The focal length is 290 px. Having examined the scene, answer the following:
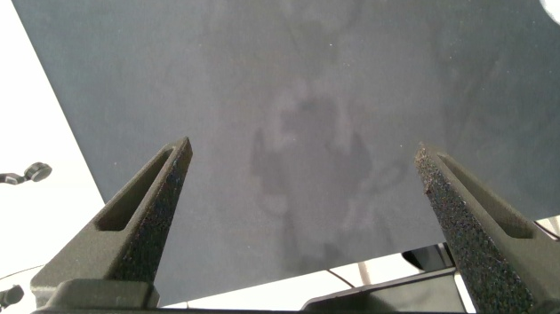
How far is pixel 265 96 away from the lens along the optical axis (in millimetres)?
322

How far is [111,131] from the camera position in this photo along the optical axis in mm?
345

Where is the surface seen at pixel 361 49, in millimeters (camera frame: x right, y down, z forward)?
(85, -113, 302)

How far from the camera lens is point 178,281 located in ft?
1.256

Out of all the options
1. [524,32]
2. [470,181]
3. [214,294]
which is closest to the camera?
[470,181]

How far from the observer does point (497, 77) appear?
0.297 m

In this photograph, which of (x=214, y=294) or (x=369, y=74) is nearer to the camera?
(x=369, y=74)

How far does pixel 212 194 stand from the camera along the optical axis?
13.90 inches

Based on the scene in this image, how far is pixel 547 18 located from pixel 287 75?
0.849ft

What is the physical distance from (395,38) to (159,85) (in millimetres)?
262

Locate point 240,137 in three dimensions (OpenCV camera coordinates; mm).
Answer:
(-46, -23, 334)

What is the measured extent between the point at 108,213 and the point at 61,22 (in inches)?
13.97

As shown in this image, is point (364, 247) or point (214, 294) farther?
point (214, 294)

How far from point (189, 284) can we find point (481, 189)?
378mm

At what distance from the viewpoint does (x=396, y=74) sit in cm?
30.5

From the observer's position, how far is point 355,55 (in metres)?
0.304

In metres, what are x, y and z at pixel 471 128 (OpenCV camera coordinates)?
(0.207, -0.031, 0.309)

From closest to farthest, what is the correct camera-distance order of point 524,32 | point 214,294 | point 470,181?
point 470,181
point 524,32
point 214,294

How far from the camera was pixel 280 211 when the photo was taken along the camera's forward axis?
35.0 centimetres

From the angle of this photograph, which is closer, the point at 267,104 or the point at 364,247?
the point at 267,104

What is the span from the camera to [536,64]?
11.45 inches

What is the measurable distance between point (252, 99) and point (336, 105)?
0.093 meters

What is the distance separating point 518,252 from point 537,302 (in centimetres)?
1.3
